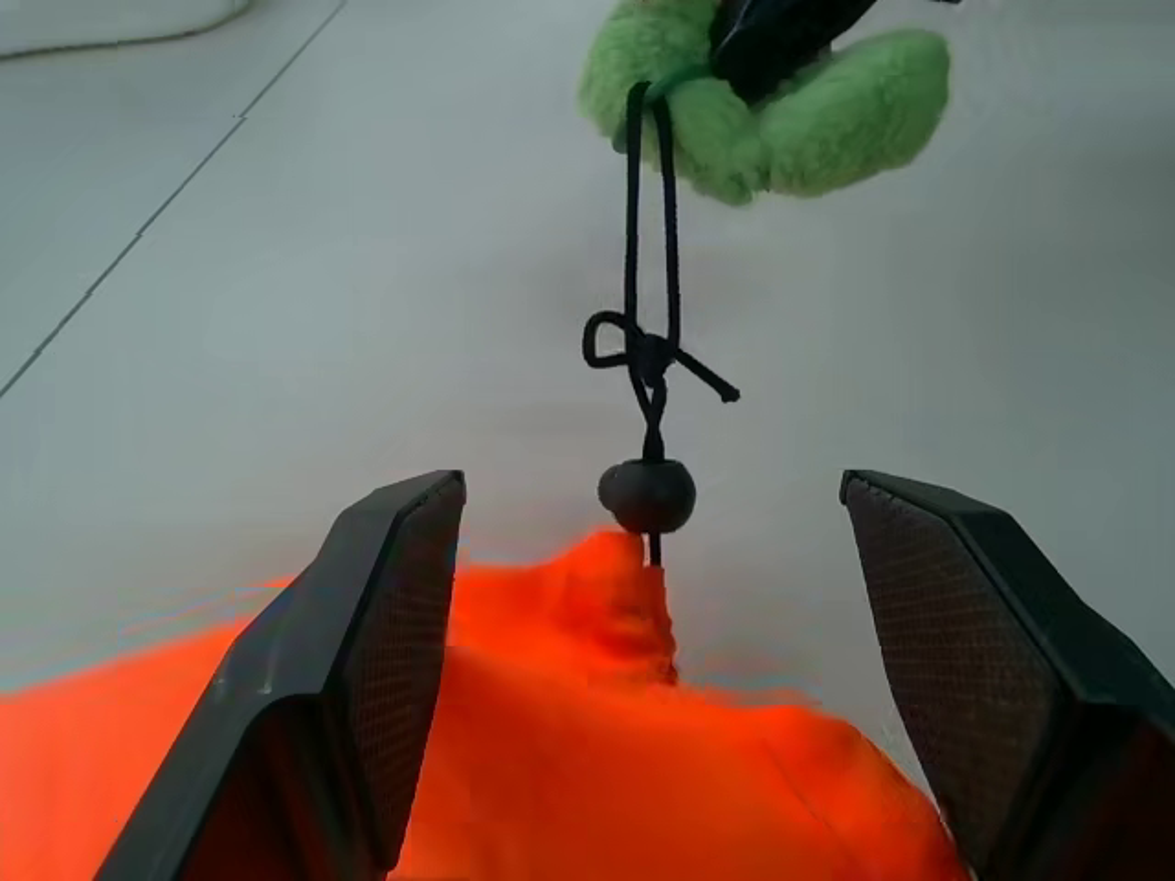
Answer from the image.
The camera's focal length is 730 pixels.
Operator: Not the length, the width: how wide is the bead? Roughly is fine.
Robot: 0.02 meters
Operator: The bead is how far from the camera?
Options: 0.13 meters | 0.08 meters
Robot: 0.13 meters
